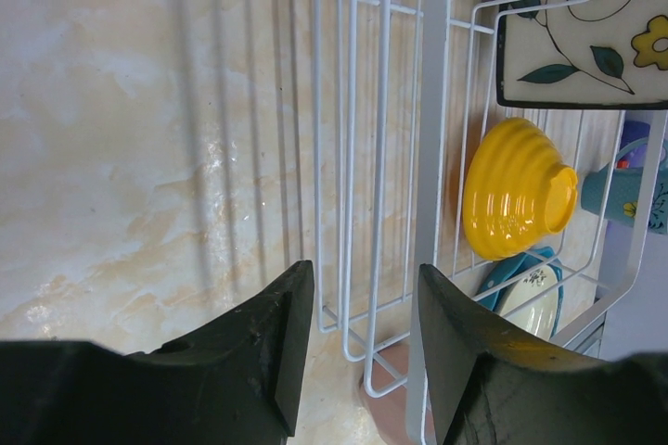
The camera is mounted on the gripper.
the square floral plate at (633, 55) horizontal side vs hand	right
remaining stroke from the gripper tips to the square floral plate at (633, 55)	6.7 in
